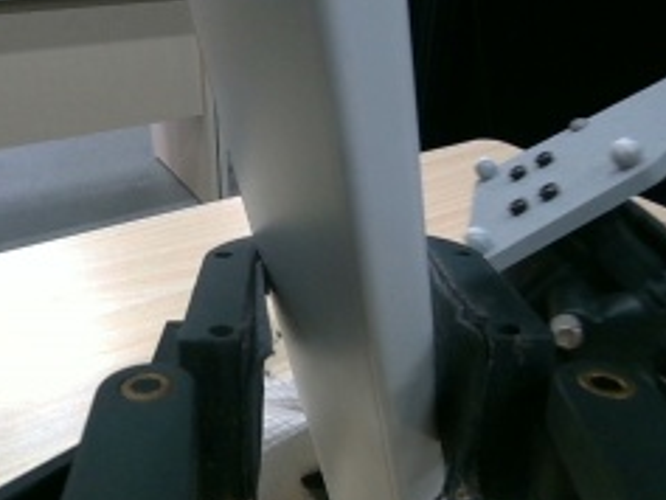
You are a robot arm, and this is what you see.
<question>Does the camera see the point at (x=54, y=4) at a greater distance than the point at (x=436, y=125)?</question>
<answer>No</answer>
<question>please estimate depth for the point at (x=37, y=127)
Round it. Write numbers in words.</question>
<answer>One hundred fifty centimetres</answer>
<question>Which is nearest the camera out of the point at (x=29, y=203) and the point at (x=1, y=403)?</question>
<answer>The point at (x=1, y=403)</answer>
